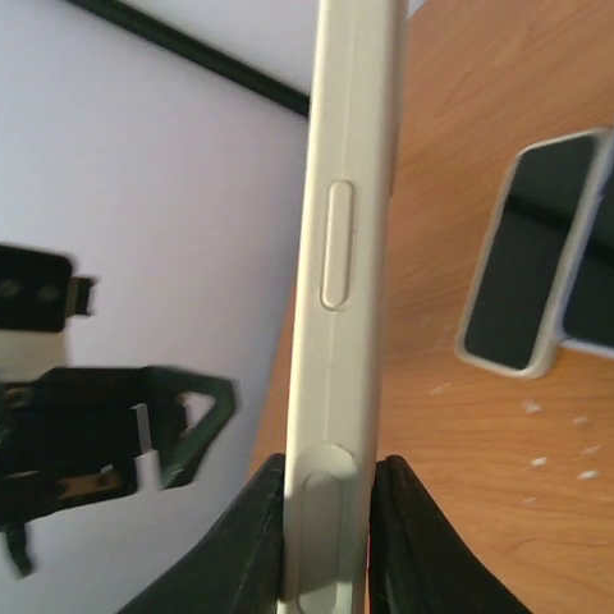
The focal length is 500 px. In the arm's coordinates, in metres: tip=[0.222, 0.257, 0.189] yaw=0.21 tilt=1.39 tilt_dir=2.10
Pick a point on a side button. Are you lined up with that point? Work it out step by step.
Side button: pixel (340, 192)
Where the gripper would land if lowered straight down: right of the picture
Error right in the picture ~ 0.045 m (as if seen from straight overhead; perspective puts the point's pixel left of the landing spot)
Error up in the picture ~ 0.019 m
Picture right, in the arm's axes = (cos(yaw), sin(yaw)) = (cos(0.21), sin(0.21)) = (0.978, 0.208)
Picture up, in the arm's axes = (-sin(yaw), cos(yaw)) = (-0.208, 0.978)
Move = error right * picture right + error up * picture up = 0.045 * (0.978, 0.208) + 0.019 * (-0.208, 0.978) = (0.040, 0.028) m
New position = tip + move = (0.222, 0.257) + (0.040, 0.028) = (0.262, 0.285) m
Length of the move = sqrt(0.040**2 + 0.028**2) = 0.049 m
Lined up (within 0.02 m)? 0.049 >= 0.02, so no
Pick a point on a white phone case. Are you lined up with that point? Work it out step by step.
White phone case: pixel (361, 35)
Where the gripper would land if lowered straight down: right of the picture
Error right in the picture ~ 0.059 m (as if seen from straight overhead; perspective puts the point's pixel left of the landing spot)
Error up in the picture ~ 0.037 m
Picture right, in the arm's axes = (cos(yaw), sin(yaw)) = (cos(0.21), sin(0.21)) = (0.978, 0.208)
Picture up, in the arm's axes = (-sin(yaw), cos(yaw)) = (-0.208, 0.978)
Move = error right * picture right + error up * picture up = 0.059 * (0.978, 0.208) + 0.037 * (-0.208, 0.978) = (0.050, 0.048) m
New position = tip + move = (0.222, 0.257) + (0.050, 0.048) = (0.272, 0.305) m
Length of the move = sqrt(0.050**2 + 0.048**2) = 0.069 m
Lined up (within 0.02 m)? 0.069 >= 0.02, so no
